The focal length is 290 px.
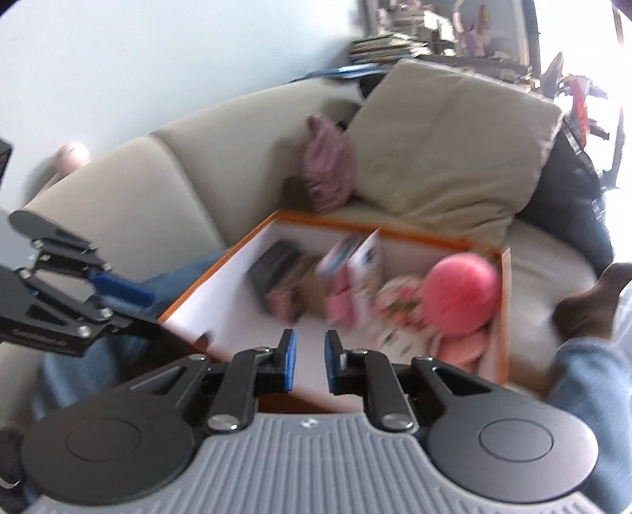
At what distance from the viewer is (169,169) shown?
1.470ft

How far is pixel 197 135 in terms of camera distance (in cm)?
48.4

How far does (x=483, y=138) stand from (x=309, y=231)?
14.42 inches

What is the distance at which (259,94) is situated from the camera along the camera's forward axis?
1.966 ft

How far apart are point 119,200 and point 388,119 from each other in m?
0.523

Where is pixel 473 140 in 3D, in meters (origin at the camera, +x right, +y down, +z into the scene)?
(0.281, -0.233, 0.438)

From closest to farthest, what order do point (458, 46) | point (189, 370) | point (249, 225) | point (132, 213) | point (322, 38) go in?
point (189, 370)
point (132, 213)
point (249, 225)
point (322, 38)
point (458, 46)

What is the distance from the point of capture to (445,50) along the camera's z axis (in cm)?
114.4

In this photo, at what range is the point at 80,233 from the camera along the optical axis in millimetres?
343

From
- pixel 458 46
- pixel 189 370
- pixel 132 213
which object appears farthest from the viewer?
pixel 458 46

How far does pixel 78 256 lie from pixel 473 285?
32.8 cm

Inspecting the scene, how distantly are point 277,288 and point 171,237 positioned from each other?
226 mm

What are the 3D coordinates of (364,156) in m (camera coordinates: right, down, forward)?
(0.095, -0.226, 0.548)

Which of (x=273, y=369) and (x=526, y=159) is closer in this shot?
(x=273, y=369)

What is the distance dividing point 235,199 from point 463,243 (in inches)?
15.88

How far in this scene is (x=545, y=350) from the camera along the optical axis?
0.284 meters

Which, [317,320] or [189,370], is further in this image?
[317,320]

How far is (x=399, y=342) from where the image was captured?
10.65 inches

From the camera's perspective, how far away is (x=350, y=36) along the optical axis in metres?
0.964

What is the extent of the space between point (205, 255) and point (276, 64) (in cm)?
69.4

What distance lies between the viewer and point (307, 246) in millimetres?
383

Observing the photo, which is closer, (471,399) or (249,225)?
(471,399)

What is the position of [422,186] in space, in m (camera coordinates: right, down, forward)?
(0.184, -0.147, 0.474)
